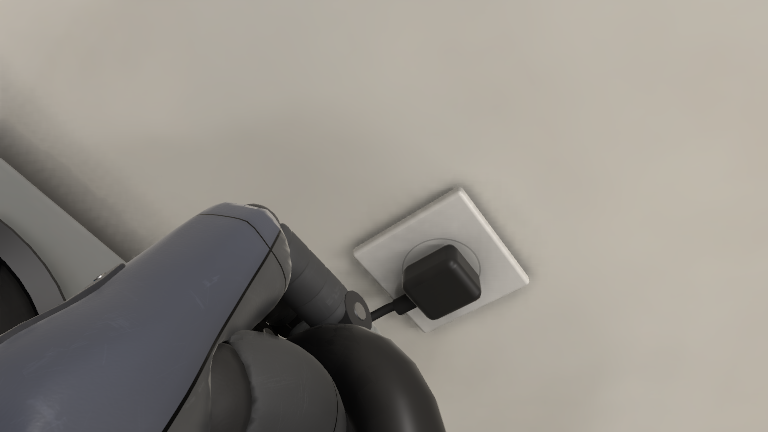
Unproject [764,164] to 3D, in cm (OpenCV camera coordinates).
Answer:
(21.1, -2.9, 26.5)

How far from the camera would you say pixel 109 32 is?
0.840 feet

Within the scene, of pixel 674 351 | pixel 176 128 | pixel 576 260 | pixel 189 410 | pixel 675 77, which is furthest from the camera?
pixel 674 351

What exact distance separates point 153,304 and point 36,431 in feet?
0.093

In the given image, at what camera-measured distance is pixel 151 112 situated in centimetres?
27.8

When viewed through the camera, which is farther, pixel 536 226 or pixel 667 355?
pixel 667 355

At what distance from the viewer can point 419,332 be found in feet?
1.150

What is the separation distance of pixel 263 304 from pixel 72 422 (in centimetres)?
5.4

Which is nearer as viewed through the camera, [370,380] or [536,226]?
[370,380]

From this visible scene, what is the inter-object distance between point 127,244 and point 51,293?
9.2cm

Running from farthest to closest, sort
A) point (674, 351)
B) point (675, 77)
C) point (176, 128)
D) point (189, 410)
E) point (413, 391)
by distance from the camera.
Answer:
point (674, 351) → point (176, 128) → point (675, 77) → point (413, 391) → point (189, 410)

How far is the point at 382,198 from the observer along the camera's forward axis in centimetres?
29.5

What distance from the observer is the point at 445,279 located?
28.2cm

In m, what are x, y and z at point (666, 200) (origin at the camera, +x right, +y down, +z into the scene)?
(0.166, -0.009, 0.280)

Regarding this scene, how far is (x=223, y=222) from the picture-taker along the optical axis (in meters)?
0.122

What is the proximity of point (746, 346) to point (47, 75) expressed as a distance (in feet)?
1.571

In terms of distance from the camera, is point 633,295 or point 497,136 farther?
point 633,295

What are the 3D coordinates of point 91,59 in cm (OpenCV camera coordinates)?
(-16.2, -8.7, 26.4)

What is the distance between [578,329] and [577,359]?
0.030 m

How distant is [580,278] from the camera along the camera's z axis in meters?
0.314

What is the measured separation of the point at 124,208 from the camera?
0.314 metres

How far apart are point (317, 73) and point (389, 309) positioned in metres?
0.151

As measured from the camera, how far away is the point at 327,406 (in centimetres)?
10.9
